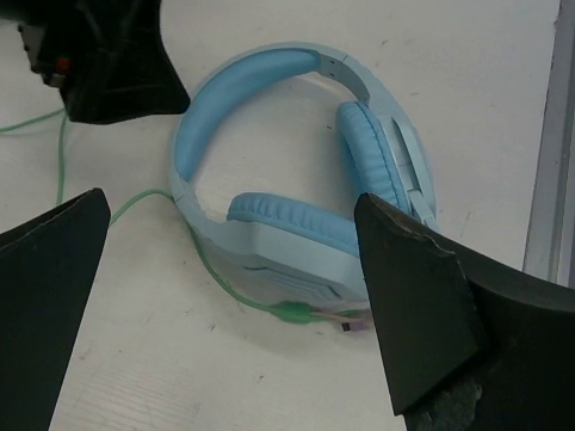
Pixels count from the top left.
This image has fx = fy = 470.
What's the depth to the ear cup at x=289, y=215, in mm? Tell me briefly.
The estimated depth of the ear cup at x=289, y=215 from the camera is 298 mm.
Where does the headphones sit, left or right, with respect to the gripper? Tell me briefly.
The headphones is positioned to the gripper's right.
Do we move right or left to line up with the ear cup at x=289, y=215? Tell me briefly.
Relative to the gripper, the ear cup at x=289, y=215 is on the right.
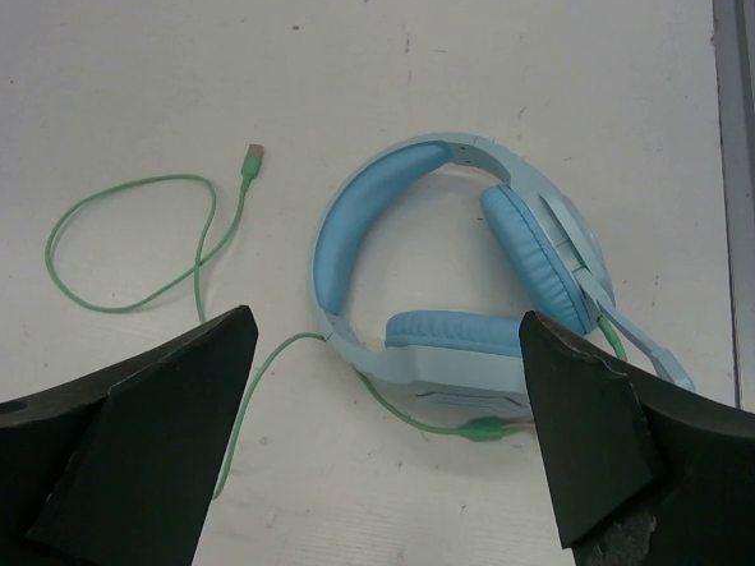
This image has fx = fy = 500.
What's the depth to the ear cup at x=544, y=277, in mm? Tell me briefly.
The estimated depth of the ear cup at x=544, y=277 from the camera is 297 mm.
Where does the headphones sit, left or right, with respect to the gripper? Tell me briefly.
The headphones is positioned to the gripper's right.
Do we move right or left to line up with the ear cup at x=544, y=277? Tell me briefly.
Relative to the gripper, the ear cup at x=544, y=277 is on the right.
